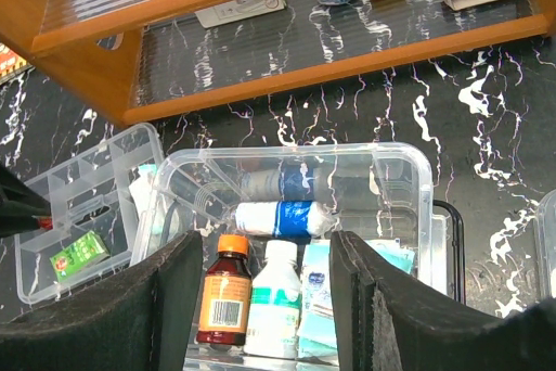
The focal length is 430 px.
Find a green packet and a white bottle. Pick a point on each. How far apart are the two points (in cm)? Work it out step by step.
Green packet: pixel (88, 251), depth ≈ 46.2 cm
White bottle: pixel (276, 305), depth ≈ 36.0 cm
Gap in the image plane ≈ 21.1 cm
Depth gap = 46.2 − 36.0 = 10.2 cm
Straight-line distance = √(gap in the image plane² + depth gap²) = √(21.1² + 10.2²) = 23.4 cm
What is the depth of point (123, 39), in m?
0.54
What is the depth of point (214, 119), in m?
0.51
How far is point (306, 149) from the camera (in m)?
0.32
